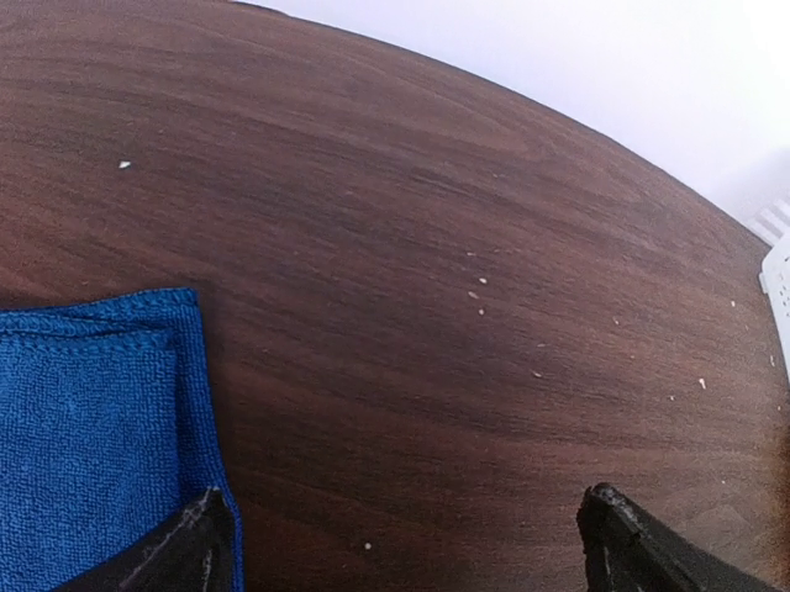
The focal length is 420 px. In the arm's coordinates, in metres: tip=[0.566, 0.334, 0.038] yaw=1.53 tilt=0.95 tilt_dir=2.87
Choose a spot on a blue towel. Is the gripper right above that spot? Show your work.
Blue towel: pixel (108, 434)
Where the gripper would land: (386, 515)
Gap right in the image ~ -0.080 m
Gap up in the image ~ 0.014 m
Image right, in the arm's axes = (cos(yaw), sin(yaw)) = (cos(1.53), sin(1.53)) = (0.041, 0.999)
Image up, in the arm's axes = (-sin(yaw), cos(yaw)) = (-0.999, 0.041)
Move = gap right * image right + gap up * image up = -0.080 * (0.041, 0.999) + 0.014 * (-0.999, 0.041) = (-0.017, -0.079) m
Target = tip + move = (0.566, 0.334) + (-0.017, -0.079) = (0.549, 0.255) m
Length of the move = sqrt((-0.017)**2 + (-0.079)**2) = 0.081 m
Lined up (within 0.02 m)? 0.081 >= 0.02, so no
